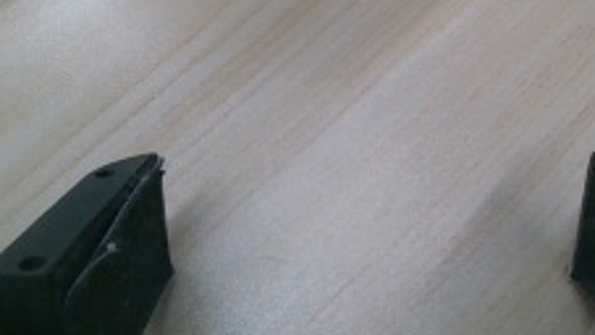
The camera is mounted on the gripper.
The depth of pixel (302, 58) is 128 millimetres.
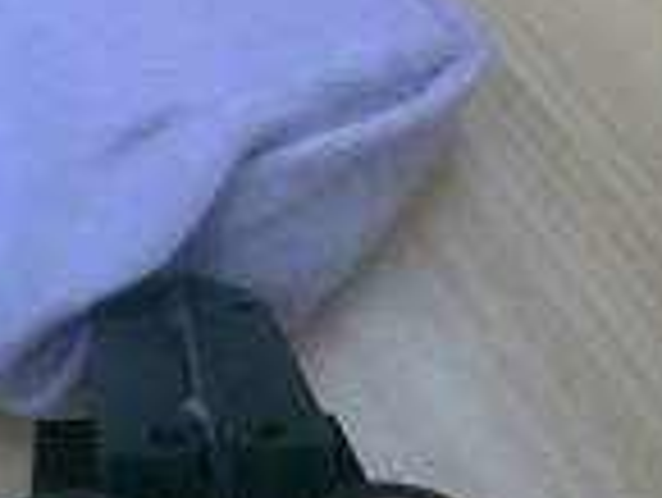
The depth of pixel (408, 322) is 123 millimetres.
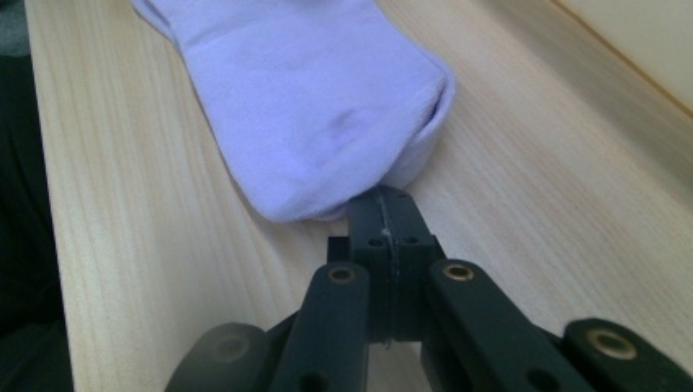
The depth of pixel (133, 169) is 133 millimetres.
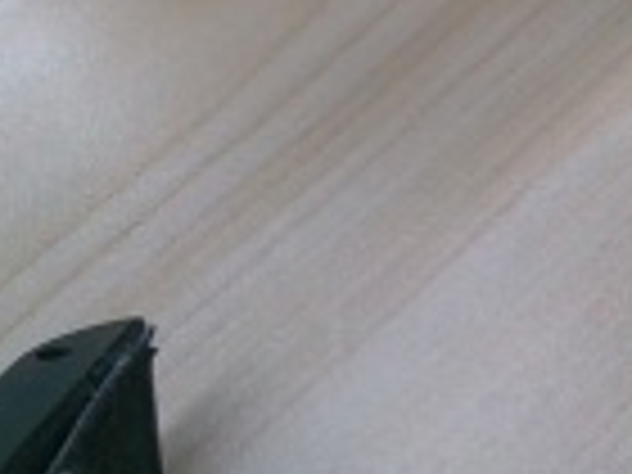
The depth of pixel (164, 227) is 126 millimetres.
